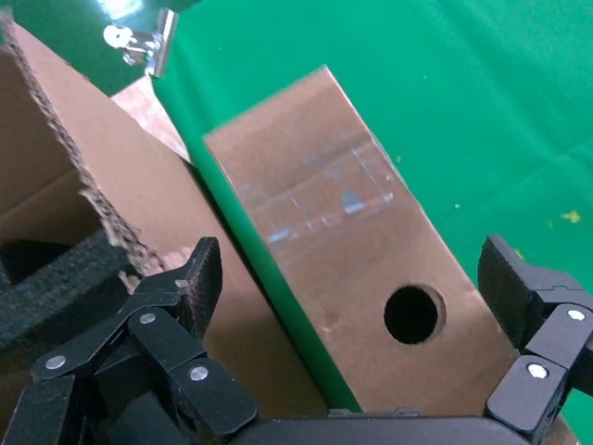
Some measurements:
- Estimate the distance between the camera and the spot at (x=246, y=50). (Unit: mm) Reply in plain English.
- Relative to the camera, the spot at (x=246, y=50) sits at a depth of 406 millimetres.
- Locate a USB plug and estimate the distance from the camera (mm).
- This image doesn't seem to have a USB plug in it.
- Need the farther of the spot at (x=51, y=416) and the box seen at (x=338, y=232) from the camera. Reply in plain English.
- Given the spot at (x=51, y=416) and the box seen at (x=338, y=232), the farther one from the lens is the box seen at (x=338, y=232).
